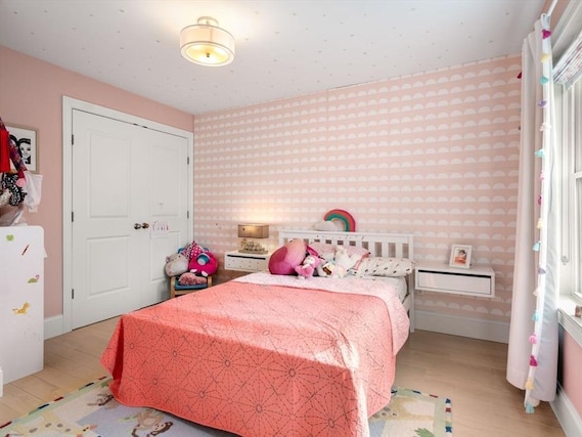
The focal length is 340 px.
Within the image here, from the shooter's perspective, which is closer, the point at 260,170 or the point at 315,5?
the point at 315,5

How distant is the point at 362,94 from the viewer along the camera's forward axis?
3.59 meters

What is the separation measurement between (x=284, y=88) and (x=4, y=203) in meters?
2.75

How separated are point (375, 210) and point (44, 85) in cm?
339

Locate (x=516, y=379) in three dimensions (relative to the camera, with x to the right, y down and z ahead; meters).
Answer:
(1.38, 0.99, 2.11)

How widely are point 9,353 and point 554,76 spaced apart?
13.3 feet

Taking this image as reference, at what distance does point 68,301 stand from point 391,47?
3.76 metres

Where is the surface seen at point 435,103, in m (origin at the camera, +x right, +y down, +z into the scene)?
(1.39, -1.11, 3.28)

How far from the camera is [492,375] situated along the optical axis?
2453 mm

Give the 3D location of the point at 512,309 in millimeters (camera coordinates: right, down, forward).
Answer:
(1420, 583, 2196)

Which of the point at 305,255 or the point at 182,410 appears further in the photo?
the point at 305,255

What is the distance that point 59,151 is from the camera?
3144 mm

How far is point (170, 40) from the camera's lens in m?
2.65

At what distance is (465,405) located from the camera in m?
2.06

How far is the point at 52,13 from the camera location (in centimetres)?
230

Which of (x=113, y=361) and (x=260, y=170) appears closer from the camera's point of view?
(x=113, y=361)

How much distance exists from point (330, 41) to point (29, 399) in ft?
10.7

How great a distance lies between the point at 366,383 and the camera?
5.29 feet

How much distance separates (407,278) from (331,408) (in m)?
2.19

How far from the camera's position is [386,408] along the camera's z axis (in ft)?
6.54

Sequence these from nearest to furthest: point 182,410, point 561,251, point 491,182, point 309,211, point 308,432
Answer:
point 308,432
point 182,410
point 561,251
point 491,182
point 309,211

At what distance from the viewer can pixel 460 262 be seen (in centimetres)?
305

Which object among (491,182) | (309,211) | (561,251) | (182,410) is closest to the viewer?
(182,410)
